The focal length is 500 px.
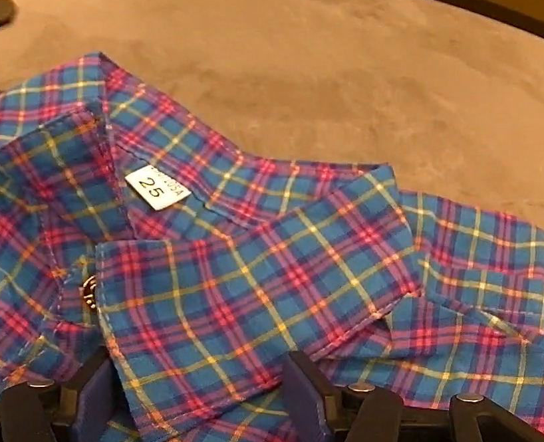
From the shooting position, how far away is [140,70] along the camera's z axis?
30.4 cm

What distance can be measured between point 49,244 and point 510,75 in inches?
13.62

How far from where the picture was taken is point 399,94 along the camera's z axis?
0.308 metres

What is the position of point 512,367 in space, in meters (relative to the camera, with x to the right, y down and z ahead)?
(0.100, 0.057, 0.180)

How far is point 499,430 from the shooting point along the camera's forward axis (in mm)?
78

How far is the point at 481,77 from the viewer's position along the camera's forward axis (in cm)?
33.8

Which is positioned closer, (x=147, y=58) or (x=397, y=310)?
(x=397, y=310)

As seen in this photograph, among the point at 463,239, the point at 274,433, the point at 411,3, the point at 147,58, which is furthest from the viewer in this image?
the point at 411,3

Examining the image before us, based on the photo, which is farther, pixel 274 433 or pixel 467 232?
pixel 467 232

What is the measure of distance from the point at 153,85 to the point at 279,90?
0.077 meters

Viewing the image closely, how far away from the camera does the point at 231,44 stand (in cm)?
33.0

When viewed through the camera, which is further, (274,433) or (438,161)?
(438,161)

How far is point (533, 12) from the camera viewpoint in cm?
123.2

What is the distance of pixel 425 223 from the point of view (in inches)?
9.08

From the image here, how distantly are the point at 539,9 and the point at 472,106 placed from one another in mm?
1251

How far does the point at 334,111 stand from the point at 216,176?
8.9 centimetres

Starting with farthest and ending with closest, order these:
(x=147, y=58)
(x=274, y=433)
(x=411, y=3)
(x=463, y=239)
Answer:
(x=411, y=3) → (x=147, y=58) → (x=463, y=239) → (x=274, y=433)

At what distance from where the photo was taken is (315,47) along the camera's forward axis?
0.335 m

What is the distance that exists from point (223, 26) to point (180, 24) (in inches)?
1.26

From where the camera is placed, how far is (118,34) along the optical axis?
335 mm

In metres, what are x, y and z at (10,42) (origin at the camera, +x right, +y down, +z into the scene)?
(-0.196, -0.144, 0.329)

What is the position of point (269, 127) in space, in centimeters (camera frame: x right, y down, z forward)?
(-0.1, -5.2, 27.4)

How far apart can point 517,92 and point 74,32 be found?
334 mm
